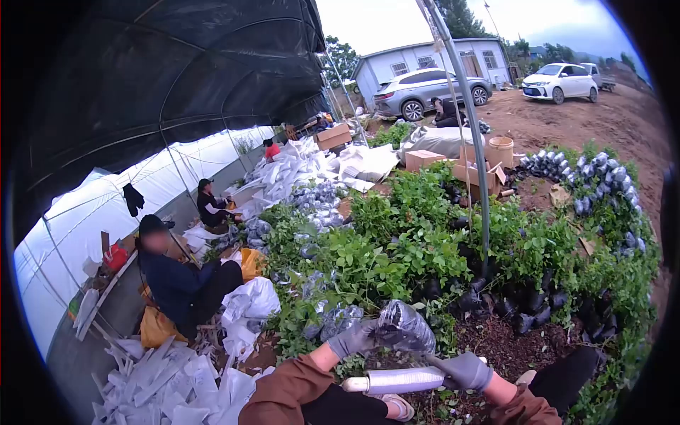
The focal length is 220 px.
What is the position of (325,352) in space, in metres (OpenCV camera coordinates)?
(-0.042, 0.272, 0.384)

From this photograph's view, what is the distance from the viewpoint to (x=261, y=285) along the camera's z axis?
1213mm

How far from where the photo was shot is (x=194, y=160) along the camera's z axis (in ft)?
11.305

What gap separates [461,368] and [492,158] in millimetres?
1991

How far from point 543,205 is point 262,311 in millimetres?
2331

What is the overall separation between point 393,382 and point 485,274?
808 millimetres

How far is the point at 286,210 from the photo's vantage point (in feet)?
6.531

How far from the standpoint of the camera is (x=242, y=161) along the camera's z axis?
5.040 m

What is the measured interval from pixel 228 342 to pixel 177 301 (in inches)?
15.42

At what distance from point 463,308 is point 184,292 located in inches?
53.16

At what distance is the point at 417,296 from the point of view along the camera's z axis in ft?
3.324

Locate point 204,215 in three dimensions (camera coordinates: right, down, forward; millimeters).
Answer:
(-2136, -61, 2797)

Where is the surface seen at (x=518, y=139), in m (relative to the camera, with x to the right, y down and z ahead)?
(2.271, -1.046, 2.042)

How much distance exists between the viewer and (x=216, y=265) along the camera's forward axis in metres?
1.158

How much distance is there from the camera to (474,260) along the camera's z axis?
3.037 ft

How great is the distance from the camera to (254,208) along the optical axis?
2.743 metres

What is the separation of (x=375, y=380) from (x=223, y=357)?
1.123 m

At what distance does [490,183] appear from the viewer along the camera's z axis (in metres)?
1.523
